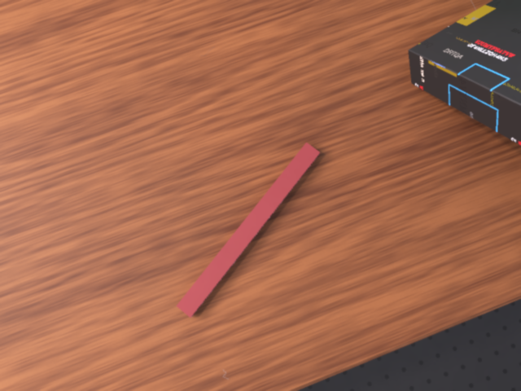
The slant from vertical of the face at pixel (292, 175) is 90°.
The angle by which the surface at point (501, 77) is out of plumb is 53°.
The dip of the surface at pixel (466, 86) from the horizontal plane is 90°.
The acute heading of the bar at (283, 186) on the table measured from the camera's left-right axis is 52°.
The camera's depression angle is 79°.
